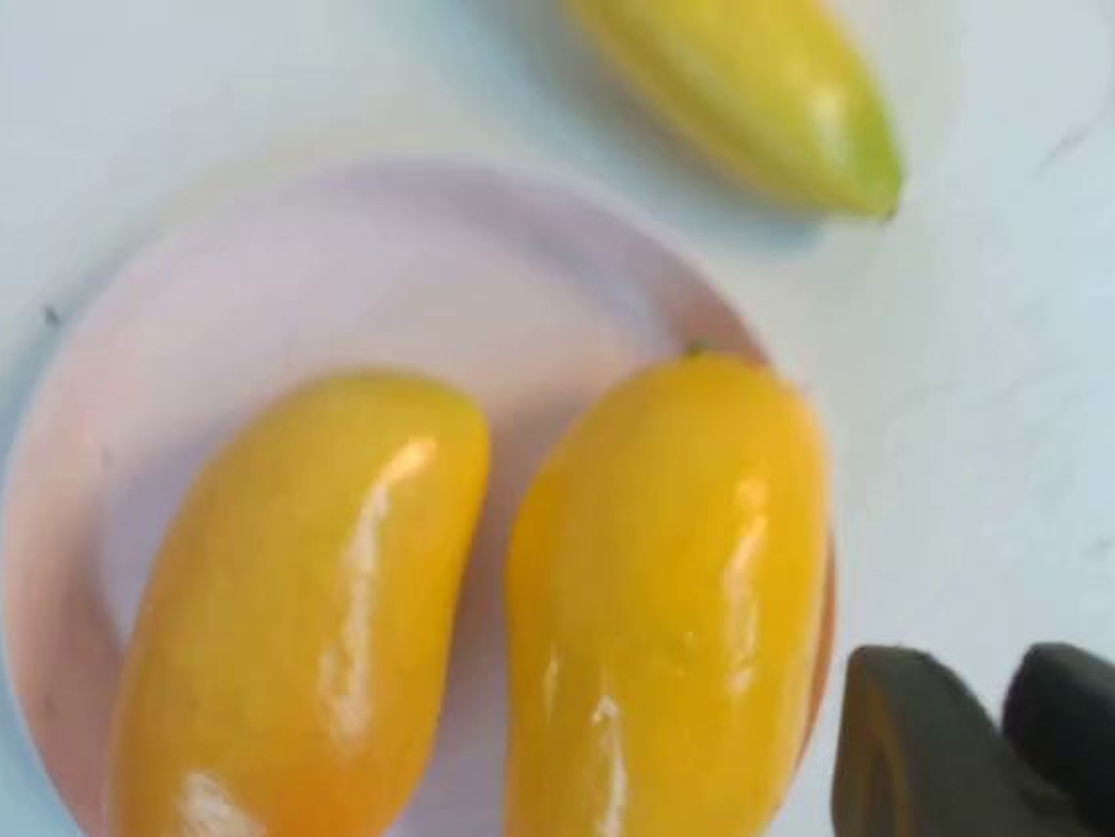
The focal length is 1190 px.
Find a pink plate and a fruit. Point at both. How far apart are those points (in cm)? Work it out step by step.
Pink plate: at (486, 277), depth ≈ 27.2 cm
Fruit: at (285, 682), depth ≈ 23.4 cm
Gap across the image ≈ 9.5 cm
Depth gap = 27.2 - 23.4 = 3.8 cm
Distance = √(gap across the image² + depth gap²) = √(9.5² + 3.8²) = 10.2 cm
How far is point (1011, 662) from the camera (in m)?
0.271
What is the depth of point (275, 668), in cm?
23.4
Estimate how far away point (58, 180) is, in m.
0.285
